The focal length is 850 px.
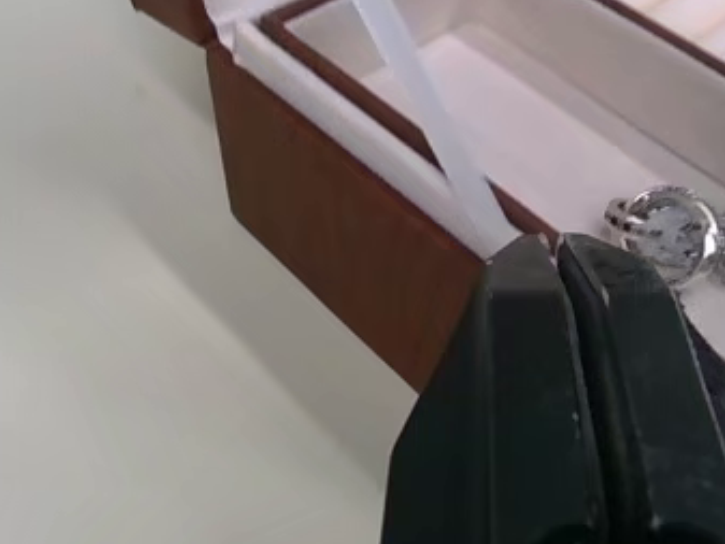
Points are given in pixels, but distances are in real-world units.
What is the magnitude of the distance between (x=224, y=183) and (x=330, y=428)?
0.076 m

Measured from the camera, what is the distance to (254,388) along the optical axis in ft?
0.625

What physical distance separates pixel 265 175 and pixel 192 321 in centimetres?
3.9

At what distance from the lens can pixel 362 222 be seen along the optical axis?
0.538 feet

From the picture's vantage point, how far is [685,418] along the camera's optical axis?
0.063 meters

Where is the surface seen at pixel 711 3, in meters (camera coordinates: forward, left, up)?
(0.180, -0.079, 0.061)

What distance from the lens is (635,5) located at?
0.180 m

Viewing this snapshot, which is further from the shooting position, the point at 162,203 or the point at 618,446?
the point at 162,203

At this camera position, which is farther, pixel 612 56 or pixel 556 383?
pixel 612 56

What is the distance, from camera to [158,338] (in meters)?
0.199

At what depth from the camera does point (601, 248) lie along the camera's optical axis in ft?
0.275

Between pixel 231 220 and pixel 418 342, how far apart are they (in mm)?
69

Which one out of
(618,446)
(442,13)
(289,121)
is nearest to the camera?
(618,446)

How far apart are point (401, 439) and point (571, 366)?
15 mm

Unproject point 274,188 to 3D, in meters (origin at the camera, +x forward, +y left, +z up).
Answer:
(0.186, 0.019, 0.018)

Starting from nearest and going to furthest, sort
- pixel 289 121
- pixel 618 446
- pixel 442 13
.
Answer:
pixel 618 446
pixel 289 121
pixel 442 13

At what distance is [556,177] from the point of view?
0.178 metres

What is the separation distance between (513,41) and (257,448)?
0.110 metres

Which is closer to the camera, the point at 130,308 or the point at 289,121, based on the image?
the point at 289,121

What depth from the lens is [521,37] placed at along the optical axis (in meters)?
0.199

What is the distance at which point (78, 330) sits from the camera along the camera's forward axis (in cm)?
20.1

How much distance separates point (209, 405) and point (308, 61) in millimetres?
75

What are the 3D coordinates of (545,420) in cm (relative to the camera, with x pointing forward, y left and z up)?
(6.2, -1.3, -1.1)
